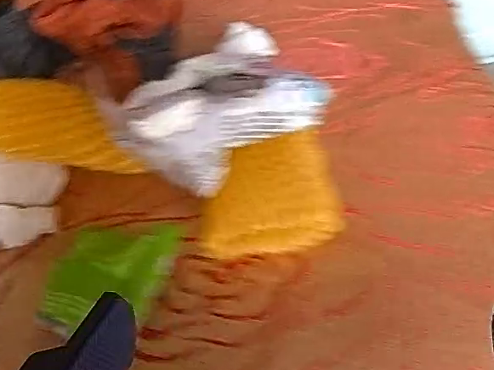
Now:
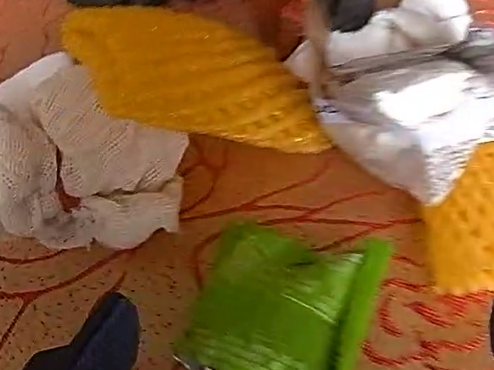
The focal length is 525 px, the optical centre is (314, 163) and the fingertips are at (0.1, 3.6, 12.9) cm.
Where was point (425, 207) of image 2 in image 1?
[203, 199]
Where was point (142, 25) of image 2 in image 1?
[11, 90]
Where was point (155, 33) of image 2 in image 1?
[19, 95]
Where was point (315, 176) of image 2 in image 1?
[145, 188]
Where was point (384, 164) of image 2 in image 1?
[166, 172]
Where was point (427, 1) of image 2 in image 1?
[234, 42]
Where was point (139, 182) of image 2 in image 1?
[16, 203]
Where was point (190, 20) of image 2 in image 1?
[50, 85]
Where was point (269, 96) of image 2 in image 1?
[98, 132]
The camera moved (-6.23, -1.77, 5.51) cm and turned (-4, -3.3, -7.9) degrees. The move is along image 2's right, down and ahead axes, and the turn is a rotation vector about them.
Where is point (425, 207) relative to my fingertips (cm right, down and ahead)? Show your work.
Same point in image 1: (203, 199)
Lens distortion: small
Corrected for the turn = (203, 199) rotated by (4, 3.3, 7.9) degrees = (233, 149)
Shift in x = 233 − 425 = -192 px
Pixels from centre = 233 − 314 = -81 px
Depth = (focal length × move right − pixels from centre × move ahead) ÷ shift = (525 × (-6.23) − (-81) × 5.51) ÷ (-192) = (-3270.75 − (-446.31)) ÷ (-192) = -2824.44 ÷ (-192) = 14.7 cm
Right of the camera = (x − centre x) × depth ÷ focal length = (425 − 314) × 14.7 ÷ 525 = 3.1 cm
Down from the camera = (y − centre y) × depth ÷ focal length = (207 − 163) × 14.7 ÷ 525 = 1.2 cm
Offset = (right, down, depth) − fingertips = (3.1, 1.2, 14.7) − (0.1, 3.6, 12.9) = (3.0, -2.4, 1.8) cm
Between the fingers? no
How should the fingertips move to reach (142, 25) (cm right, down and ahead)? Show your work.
Same point in image 1: (11, 90)
Lens distortion: too large to triangulate
Estimated depth ≈ 14.0 cm
Right of the camera ≈ -4.9 cm
Down from the camera ≈ -4.0 cm
Offset = (right, down, depth) − fingertips = (-4.9, -4.0, 14.0) − (0.1, 3.6, 12.9) = (-5.0, -7.6, 1.1) cm
Between the fingers? no
